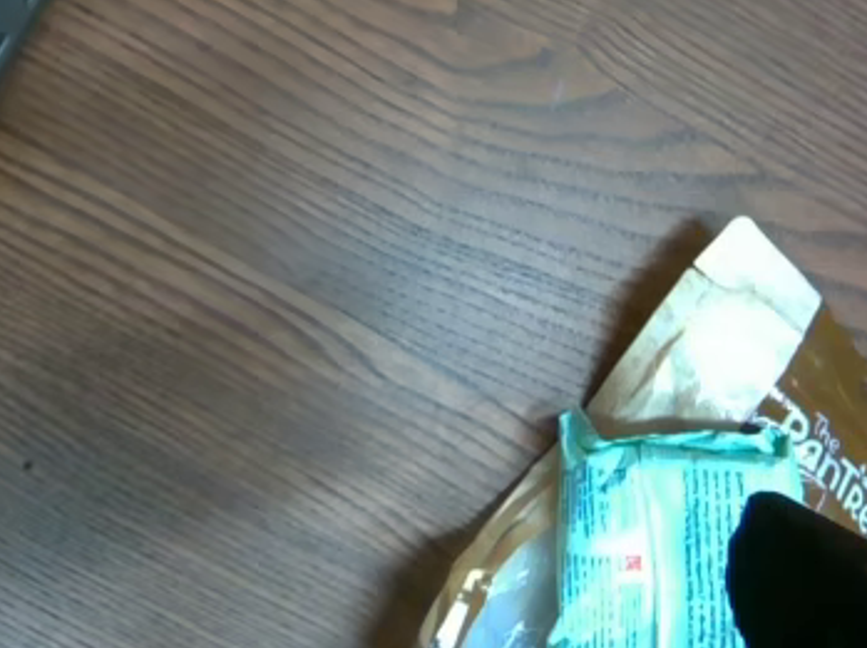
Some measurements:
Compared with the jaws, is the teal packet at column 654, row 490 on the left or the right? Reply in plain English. right
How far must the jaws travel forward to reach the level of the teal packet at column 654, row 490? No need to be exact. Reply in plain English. Estimated 5 in.
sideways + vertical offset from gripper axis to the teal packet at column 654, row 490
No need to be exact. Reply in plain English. Move the gripper 4 in right and 4 in down.
